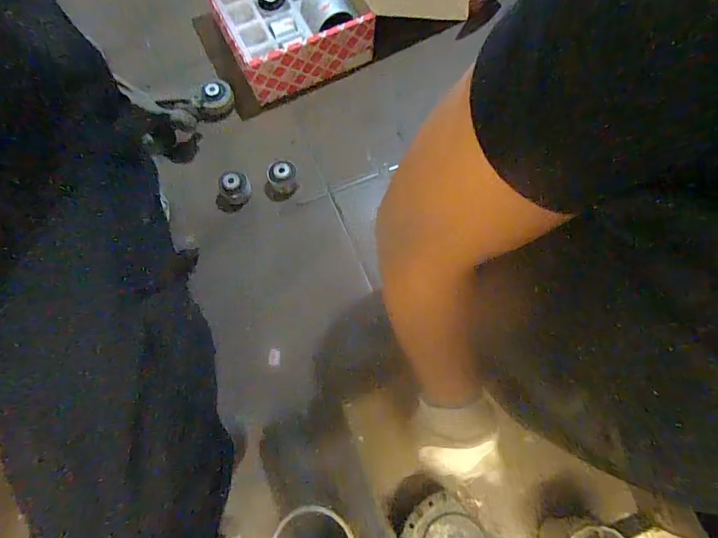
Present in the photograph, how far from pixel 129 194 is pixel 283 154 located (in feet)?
0.946

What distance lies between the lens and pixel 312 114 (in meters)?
0.748

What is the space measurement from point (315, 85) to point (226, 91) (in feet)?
0.496

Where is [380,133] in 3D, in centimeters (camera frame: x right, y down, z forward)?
(4.2, -27.1, 81.4)

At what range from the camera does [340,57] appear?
0.675 meters

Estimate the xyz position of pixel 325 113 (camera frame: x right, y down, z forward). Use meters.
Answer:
(-0.063, -0.288, 0.753)

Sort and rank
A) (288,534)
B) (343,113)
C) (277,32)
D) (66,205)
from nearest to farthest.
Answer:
1. (288,534)
2. (66,205)
3. (277,32)
4. (343,113)

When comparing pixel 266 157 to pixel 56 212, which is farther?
pixel 266 157

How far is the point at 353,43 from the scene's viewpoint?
2.178 feet

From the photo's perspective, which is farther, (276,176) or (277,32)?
(277,32)

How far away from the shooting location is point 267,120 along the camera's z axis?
72.2 centimetres

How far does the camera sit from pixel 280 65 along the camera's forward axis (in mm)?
646

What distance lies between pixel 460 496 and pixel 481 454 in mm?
115

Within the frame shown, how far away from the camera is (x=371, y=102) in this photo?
0.770 meters

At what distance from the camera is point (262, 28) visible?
0.685 metres

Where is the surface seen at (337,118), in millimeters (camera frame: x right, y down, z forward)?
(-40, -286, 768)

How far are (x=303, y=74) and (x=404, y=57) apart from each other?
0.188m

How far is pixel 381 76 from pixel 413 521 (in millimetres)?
689

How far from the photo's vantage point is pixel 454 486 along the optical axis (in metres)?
0.528

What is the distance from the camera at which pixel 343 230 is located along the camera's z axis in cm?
63.0

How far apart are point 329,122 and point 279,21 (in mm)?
187

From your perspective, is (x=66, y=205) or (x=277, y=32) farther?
(x=277, y=32)

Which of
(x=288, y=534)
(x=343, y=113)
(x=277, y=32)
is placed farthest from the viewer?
(x=343, y=113)
